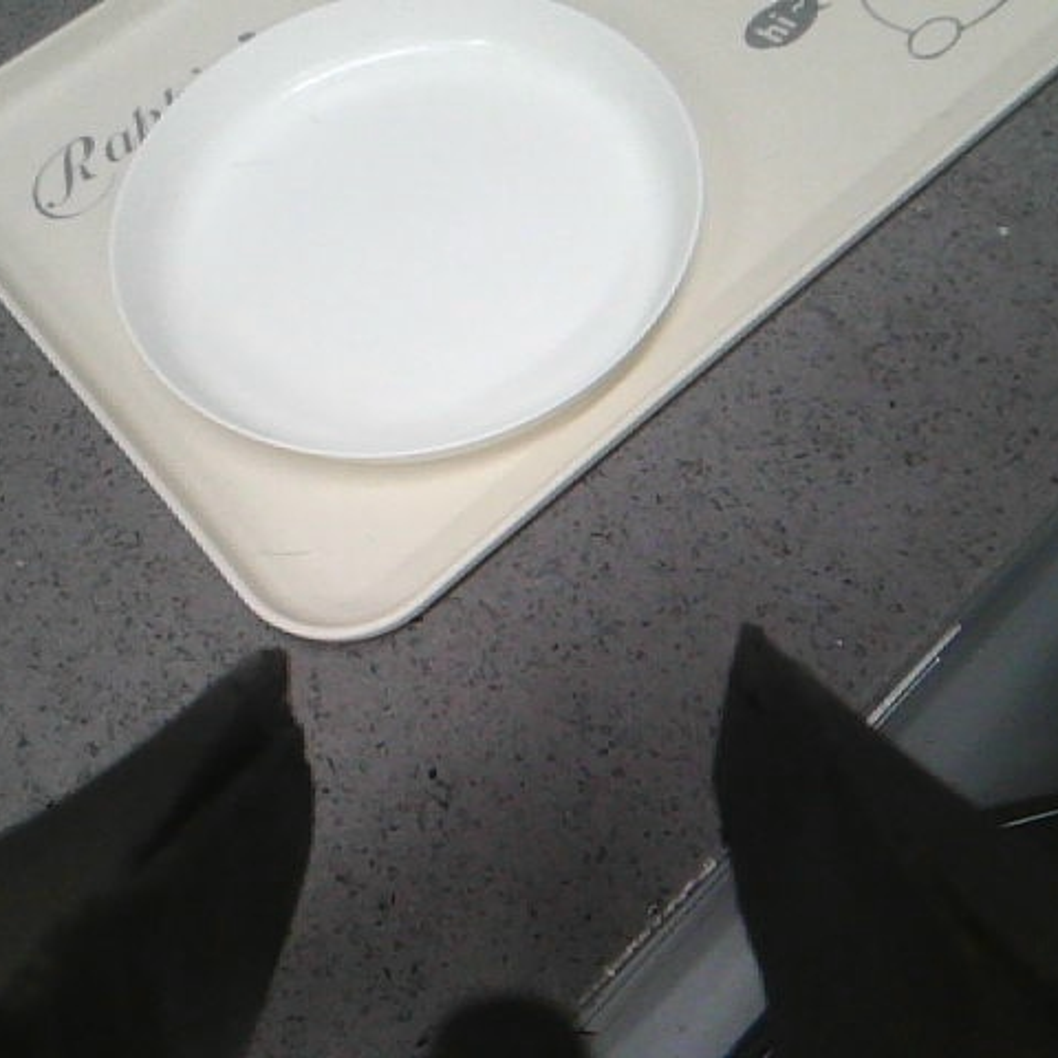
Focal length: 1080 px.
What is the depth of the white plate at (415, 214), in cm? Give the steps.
True span: about 18.1 cm
Edge pixels: (113, 229), (695, 229)
Apparent span = 695 - 113 = 582 px
Distance = focal length * true span / apparent span = 1080 * 18.1 / 582 = 33.6 cm
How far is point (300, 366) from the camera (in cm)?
33.1
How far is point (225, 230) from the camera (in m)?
0.36
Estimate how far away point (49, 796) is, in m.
0.28
